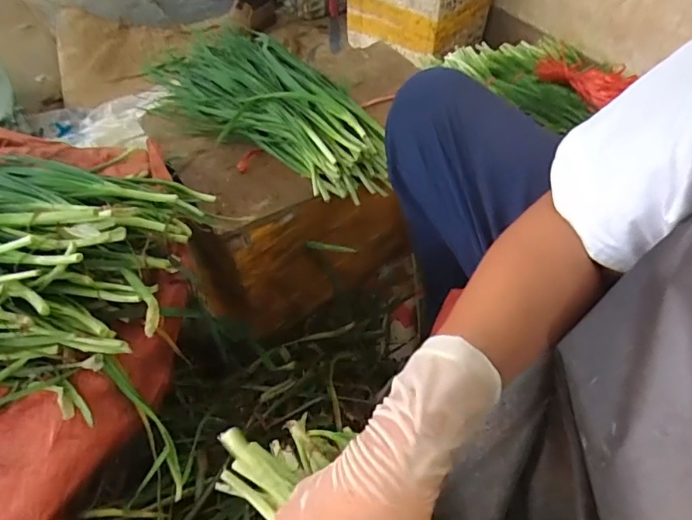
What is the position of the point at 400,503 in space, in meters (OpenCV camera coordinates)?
(0.025, 0.112, 0.225)

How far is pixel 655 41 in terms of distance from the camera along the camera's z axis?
114.5 cm

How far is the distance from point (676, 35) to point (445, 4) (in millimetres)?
566

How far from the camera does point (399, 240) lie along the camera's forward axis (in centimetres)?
101.4

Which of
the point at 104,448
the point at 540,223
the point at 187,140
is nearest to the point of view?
the point at 540,223

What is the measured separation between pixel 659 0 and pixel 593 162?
3.555 feet

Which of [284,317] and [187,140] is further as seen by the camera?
[284,317]

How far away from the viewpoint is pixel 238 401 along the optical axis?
63.9cm

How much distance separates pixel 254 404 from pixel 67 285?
288 millimetres

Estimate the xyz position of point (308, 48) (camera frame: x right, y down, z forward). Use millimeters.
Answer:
(-119, -660, 1526)

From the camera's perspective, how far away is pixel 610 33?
135.1 cm

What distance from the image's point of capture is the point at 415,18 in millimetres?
1376

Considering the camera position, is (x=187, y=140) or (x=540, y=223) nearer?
(x=540, y=223)

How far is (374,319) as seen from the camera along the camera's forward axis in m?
0.920

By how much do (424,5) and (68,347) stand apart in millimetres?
1284

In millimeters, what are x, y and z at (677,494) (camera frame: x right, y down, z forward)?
(133, 94, 196)

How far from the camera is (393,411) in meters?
0.254

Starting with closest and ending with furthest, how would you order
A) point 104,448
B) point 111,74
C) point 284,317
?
1. point 104,448
2. point 284,317
3. point 111,74

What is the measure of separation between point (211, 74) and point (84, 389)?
21.10 inches

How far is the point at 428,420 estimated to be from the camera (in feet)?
0.783

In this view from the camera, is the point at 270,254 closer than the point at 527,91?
Yes

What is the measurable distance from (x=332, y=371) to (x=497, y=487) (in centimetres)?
37.4

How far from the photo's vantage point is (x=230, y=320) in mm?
706
